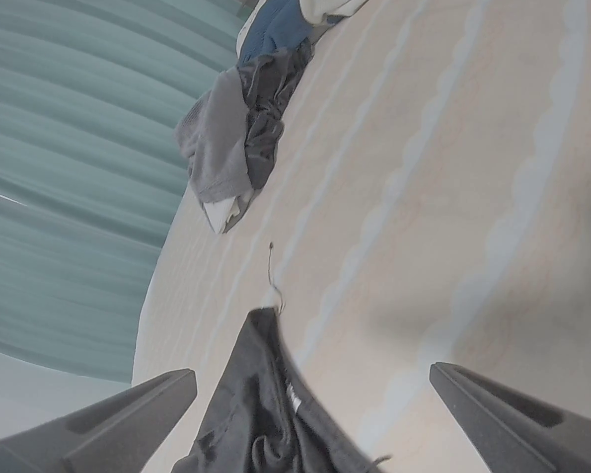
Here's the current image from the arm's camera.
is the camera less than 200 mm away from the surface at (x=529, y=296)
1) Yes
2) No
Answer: 1) Yes
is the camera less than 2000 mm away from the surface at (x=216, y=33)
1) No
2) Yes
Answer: 2) Yes
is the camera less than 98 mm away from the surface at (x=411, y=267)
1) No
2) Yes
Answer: 1) No
